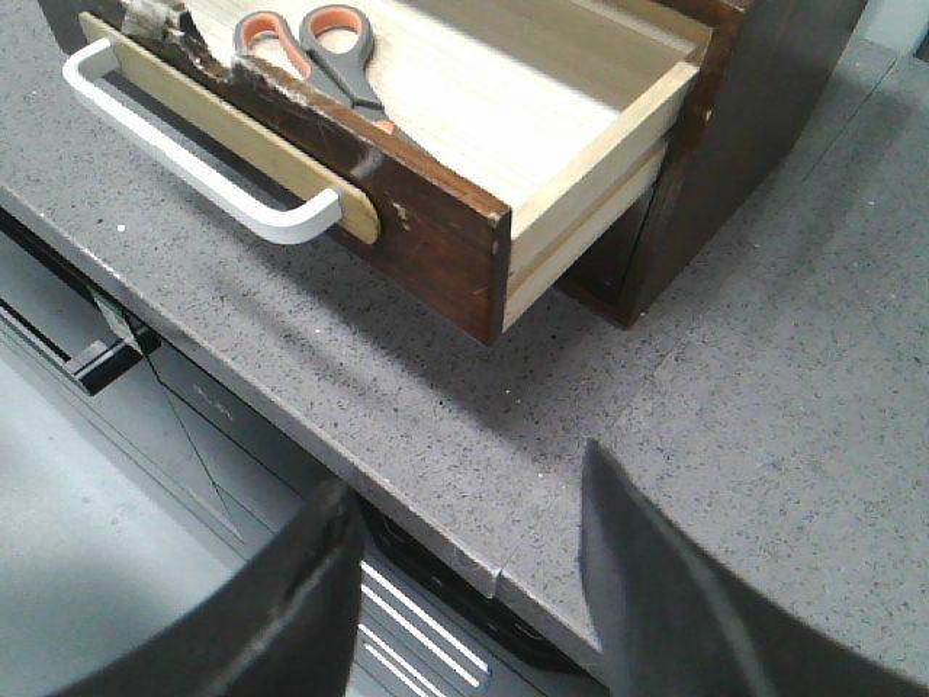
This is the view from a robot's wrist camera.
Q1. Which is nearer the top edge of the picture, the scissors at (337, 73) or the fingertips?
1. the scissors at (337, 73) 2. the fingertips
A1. 1.

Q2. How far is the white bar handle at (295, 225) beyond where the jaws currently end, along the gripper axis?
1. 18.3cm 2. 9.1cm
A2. 1.

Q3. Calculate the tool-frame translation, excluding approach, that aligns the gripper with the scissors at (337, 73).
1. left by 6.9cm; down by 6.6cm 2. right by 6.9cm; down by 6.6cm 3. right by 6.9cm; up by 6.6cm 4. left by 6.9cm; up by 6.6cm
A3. 4.

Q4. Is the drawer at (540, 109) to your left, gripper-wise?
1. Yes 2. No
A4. 2.

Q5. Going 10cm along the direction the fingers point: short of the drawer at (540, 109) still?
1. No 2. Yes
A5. 2.

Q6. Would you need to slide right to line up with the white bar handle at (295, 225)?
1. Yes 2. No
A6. 2.

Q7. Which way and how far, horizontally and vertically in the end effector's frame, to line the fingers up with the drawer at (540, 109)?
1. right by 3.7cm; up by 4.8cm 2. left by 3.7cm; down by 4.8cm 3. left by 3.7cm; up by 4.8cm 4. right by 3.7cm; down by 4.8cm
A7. 1.

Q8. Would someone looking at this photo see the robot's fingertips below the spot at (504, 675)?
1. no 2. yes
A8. 1.

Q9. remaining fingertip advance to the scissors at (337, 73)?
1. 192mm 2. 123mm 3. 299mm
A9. 3.

